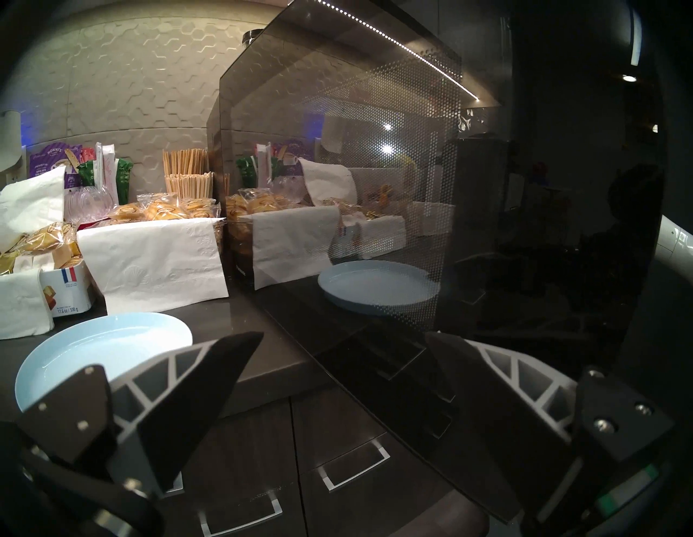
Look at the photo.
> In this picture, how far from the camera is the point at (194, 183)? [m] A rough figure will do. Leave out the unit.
0.51
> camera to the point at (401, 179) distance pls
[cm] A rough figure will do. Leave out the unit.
13
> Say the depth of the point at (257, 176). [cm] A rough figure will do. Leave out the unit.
27
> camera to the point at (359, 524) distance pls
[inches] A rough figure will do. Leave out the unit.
19
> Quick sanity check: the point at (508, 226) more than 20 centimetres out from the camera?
No.
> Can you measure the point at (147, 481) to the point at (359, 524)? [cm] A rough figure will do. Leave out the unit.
66
